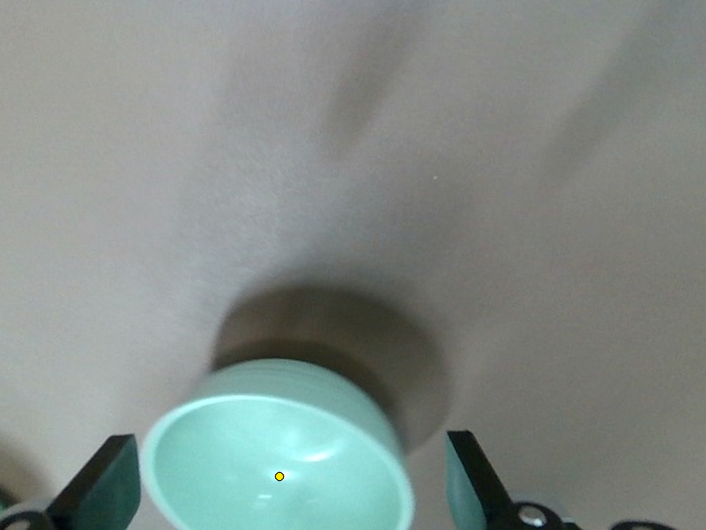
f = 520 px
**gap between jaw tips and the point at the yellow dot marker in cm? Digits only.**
14.5

